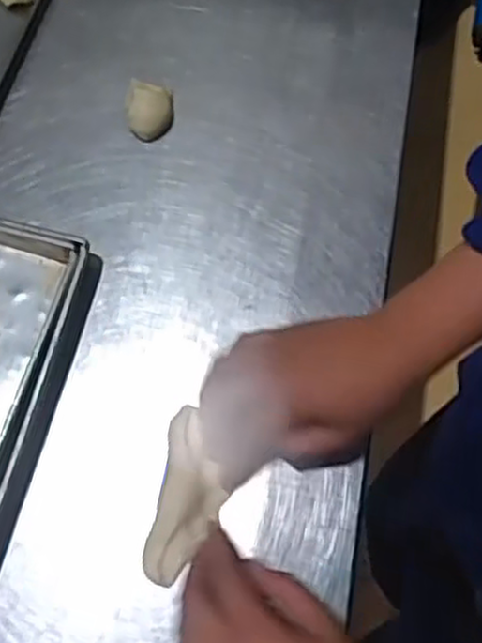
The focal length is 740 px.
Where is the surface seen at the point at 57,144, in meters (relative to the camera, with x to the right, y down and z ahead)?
(-0.158, -0.151, 0.610)

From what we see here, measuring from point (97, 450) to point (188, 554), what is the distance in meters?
0.093

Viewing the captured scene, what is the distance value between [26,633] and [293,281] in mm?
298

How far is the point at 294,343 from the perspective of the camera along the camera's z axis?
50.4 cm

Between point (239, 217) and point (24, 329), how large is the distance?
0.189 metres

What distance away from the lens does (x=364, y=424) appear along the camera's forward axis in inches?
19.00

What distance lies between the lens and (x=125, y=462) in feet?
1.779

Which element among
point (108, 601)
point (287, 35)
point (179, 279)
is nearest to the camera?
point (108, 601)

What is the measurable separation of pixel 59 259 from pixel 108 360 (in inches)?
3.48

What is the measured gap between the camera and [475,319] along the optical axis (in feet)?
1.501

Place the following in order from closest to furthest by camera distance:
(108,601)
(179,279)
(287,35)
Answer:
(108,601), (179,279), (287,35)

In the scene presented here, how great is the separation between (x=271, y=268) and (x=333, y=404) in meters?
0.137

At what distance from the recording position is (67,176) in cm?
60.0

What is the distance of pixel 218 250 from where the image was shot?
58.4 cm

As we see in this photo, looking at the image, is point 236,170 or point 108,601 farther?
point 236,170

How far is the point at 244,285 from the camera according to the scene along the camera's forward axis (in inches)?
22.67

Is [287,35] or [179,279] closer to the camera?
[179,279]

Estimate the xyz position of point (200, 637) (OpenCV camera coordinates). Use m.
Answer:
(-0.025, 0.171, 0.450)

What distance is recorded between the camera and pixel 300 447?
49.8cm

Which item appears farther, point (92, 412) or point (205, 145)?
point (205, 145)

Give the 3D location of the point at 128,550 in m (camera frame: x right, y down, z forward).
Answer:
(-0.077, 0.149, 0.526)

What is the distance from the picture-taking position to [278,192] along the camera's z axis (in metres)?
0.596

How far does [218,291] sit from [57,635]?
0.825 ft
